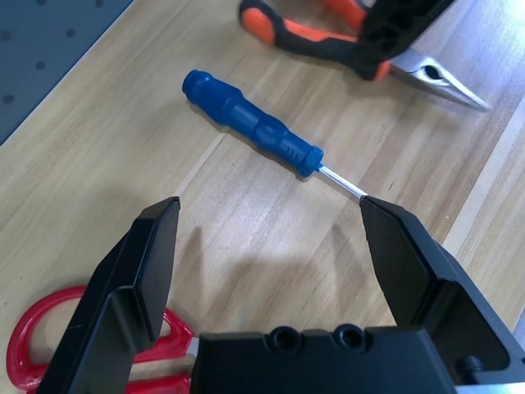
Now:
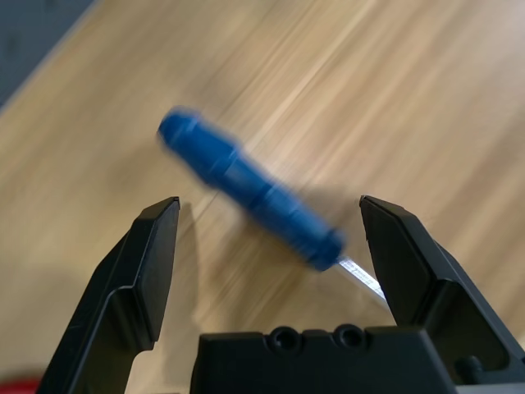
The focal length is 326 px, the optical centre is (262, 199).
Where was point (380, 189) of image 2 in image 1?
[348, 119]
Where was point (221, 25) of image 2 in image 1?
[227, 15]
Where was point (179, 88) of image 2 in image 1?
[199, 57]
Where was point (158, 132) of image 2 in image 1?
[186, 86]
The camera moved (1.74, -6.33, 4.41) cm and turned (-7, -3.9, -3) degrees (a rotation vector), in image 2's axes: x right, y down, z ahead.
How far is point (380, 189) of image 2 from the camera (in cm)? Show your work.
Same point in image 1: (348, 119)
Lens distortion: small
With the camera's turn undone = (348, 119) rotated by (7, 3.9, 3) degrees = (381, 79)
Disparity in y = 79 - 189 = -110 px
Pixels from centre = 79 - 199 = -120 px
Depth = (focal length * move down - pixels from centre * move ahead) / disparity = (326 * (-6.33) - (-120) * 4.41) / (-110) = (-2063.58 - (-529.2)) / (-110) = -1534.38 / (-110) = 13.9 cm
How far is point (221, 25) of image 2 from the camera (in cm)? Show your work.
Same point in image 1: (227, 15)
Lens distortion: small
With the camera's turn undone = (227, 15) rotated by (7, 3.9, 3) degrees = (259, -42)
Disparity in y = -42 - 25 = -67 px
Pixels from centre = -42 - 199 = -241 px
Depth = (focal length * move down - pixels from centre * move ahead) / disparity = (326 * (-6.33) - (-241) * 4.41) / (-67) = (-2063.58 - (-1062.81)) / (-67) = -1000.77 / (-67) = 14.9 cm
